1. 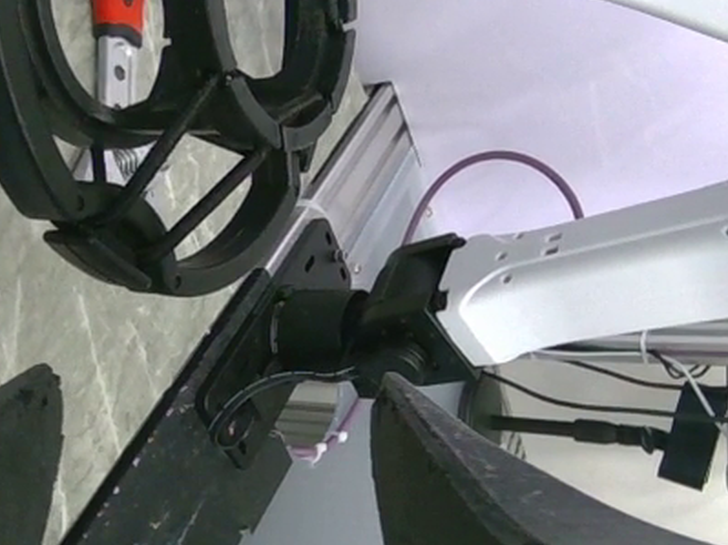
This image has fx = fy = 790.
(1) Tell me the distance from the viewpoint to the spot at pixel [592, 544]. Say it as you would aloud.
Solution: eight centimetres
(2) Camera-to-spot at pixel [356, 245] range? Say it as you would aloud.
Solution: sixty-seven centimetres
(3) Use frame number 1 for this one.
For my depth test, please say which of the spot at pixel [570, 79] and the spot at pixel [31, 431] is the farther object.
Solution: the spot at pixel [570, 79]
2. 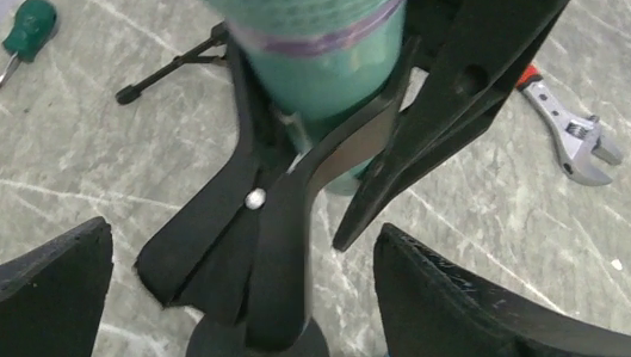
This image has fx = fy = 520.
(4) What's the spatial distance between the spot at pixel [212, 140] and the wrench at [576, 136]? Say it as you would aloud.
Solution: thirty-six centimetres
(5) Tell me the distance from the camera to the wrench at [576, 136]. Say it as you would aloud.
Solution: fifty-four centimetres
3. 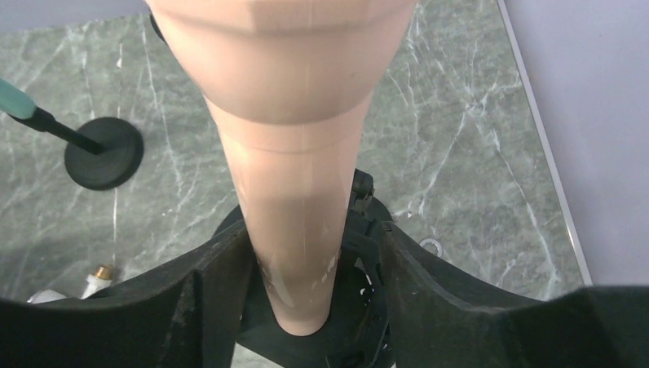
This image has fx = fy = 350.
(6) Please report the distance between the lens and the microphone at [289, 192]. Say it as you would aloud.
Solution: eight centimetres
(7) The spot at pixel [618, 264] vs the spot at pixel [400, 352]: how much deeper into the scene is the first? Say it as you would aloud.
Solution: thirty-two centimetres
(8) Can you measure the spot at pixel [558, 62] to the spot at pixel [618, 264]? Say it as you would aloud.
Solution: twenty-seven centimetres
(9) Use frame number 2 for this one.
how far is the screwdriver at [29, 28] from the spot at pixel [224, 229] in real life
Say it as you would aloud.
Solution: forty-three centimetres
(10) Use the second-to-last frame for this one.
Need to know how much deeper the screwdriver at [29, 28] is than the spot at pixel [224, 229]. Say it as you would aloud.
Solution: thirty-three centimetres
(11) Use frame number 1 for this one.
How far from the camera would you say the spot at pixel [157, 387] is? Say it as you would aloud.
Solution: forty-five centimetres
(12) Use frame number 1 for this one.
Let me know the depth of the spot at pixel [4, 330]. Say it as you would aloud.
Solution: thirty-six centimetres
